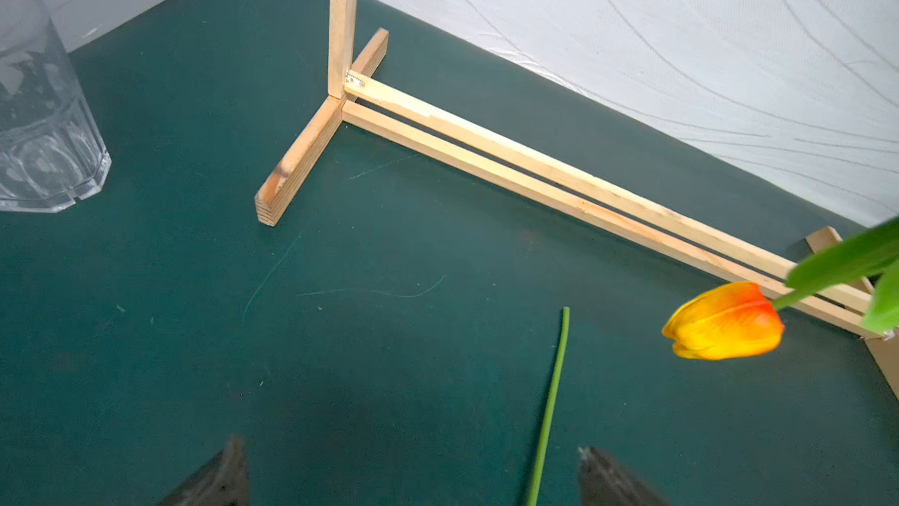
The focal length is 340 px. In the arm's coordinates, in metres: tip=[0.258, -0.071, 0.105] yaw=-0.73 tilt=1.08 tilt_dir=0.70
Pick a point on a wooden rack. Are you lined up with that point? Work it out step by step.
Wooden rack: pixel (737, 261)
Going straight down, the gripper lands at: (368, 487)
Offset right in the picture: about 0.335 m
Offset up in the picture: about 0.175 m
Picture right, in the arm's axes = (cos(yaw), sin(yaw)) = (cos(-0.73), sin(-0.73)) = (0.745, -0.667)
Picture up, in the arm's axes = (-sin(yaw), cos(yaw)) = (0.667, 0.745)
Move = offset right * picture right + offset up * picture up = 0.335 * (0.745, -0.667) + 0.175 * (0.667, 0.745) = (0.366, -0.093) m
Target = tip + move = (0.258, -0.071) + (0.366, -0.093) = (0.624, -0.164) m
Distance to move = sqrt(0.366^2 + (-0.093)^2) = 0.378 m
Lined up (within 0.02 m)? 0.378 >= 0.02, so no
